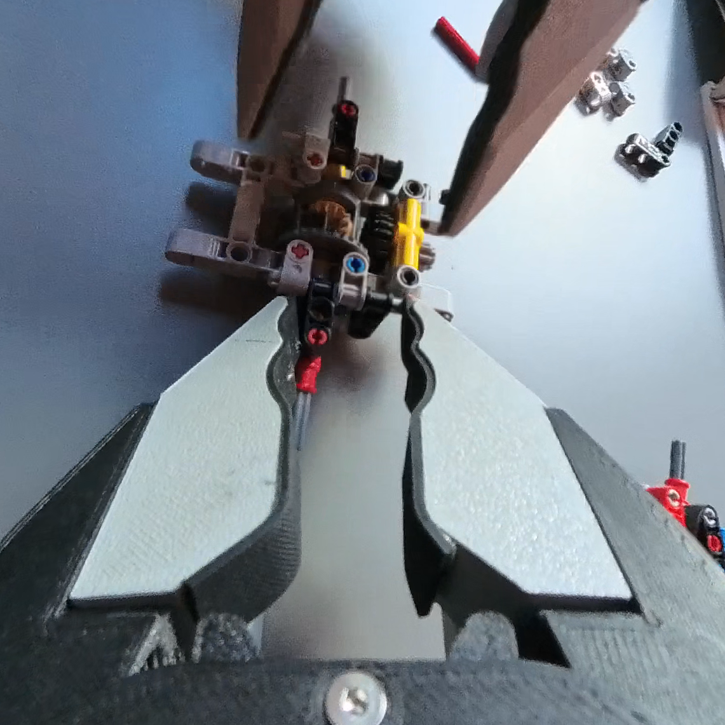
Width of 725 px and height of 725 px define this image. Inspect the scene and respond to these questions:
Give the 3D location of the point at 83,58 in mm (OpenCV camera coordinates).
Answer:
(-91, -99, 160)

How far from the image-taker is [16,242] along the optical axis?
0.454 ft

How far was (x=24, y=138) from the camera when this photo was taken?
0.146m

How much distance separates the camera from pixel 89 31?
163mm

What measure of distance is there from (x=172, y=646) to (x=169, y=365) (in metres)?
0.094

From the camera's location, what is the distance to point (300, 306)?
143mm

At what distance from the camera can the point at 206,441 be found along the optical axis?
0.281ft

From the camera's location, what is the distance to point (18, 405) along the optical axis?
128 millimetres

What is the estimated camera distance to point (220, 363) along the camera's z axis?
10.4 centimetres

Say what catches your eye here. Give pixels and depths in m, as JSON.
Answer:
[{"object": "small gear assembly", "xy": [323, 230], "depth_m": 0.139}]

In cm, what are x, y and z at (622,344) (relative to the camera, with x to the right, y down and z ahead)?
(10.5, -0.9, 21.2)

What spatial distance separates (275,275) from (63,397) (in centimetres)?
6.4

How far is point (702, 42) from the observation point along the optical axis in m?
0.303
